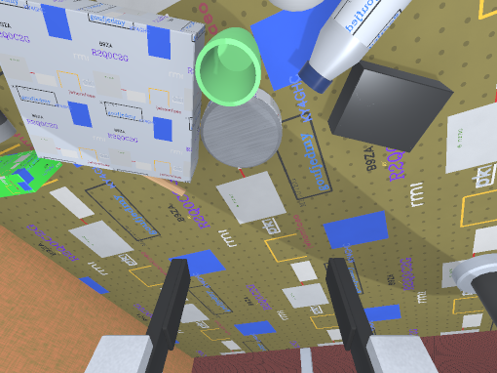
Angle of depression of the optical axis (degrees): 50
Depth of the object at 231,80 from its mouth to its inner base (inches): 2.5
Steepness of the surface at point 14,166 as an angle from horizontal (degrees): 90
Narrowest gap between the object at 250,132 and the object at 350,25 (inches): 1.4
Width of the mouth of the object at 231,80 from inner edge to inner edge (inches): 1.7
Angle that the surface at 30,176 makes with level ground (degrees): 90
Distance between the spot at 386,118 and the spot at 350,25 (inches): 3.8
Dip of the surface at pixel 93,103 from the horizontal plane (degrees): 0
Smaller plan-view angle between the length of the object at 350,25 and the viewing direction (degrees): 28
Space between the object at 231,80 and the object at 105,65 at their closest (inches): 0.3
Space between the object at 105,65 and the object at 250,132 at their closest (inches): 0.2
